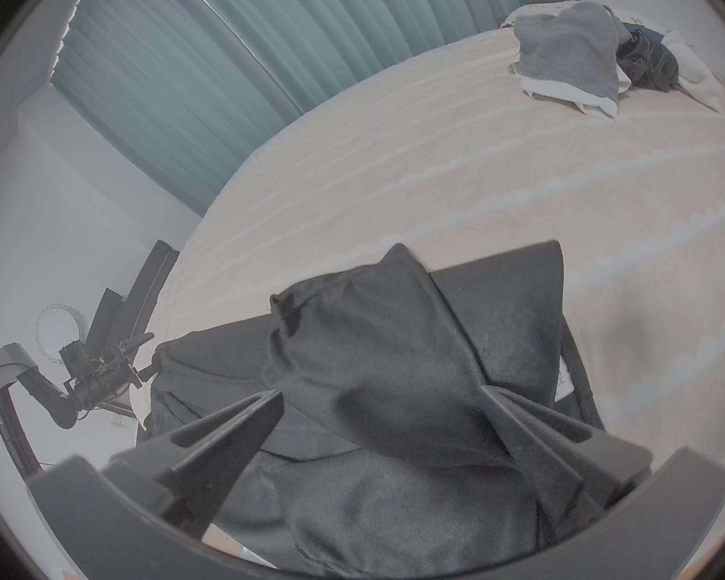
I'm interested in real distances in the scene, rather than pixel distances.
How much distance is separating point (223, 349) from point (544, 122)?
0.45 metres

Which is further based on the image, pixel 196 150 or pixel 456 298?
pixel 196 150

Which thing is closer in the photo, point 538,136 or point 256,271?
point 538,136

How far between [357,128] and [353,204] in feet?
0.85

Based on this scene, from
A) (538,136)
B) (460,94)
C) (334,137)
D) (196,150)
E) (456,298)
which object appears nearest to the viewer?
(456,298)

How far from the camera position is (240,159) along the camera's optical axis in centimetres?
149.0

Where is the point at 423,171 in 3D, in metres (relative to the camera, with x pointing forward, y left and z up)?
(0.206, -0.062, 0.123)

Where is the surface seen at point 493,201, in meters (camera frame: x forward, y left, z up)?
(0.147, -0.102, 0.069)

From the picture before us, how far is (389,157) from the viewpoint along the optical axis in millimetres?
252

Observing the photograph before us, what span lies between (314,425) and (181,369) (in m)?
0.29

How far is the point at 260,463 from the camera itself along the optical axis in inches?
5.23

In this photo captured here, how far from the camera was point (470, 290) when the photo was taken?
116mm

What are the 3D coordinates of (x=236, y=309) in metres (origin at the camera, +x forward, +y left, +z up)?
(0.276, 0.171, -0.027)

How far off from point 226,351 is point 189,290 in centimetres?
35.2

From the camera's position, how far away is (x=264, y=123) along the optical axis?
1.24m

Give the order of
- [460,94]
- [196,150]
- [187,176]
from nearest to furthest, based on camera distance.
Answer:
[460,94], [196,150], [187,176]

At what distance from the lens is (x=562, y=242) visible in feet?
0.35

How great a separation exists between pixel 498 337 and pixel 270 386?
0.16 m

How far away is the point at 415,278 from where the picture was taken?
14.1 cm

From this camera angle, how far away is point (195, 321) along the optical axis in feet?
1.15

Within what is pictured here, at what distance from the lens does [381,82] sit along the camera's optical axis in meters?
0.55

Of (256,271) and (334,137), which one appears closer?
(256,271)

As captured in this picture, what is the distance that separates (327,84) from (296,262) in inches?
57.25
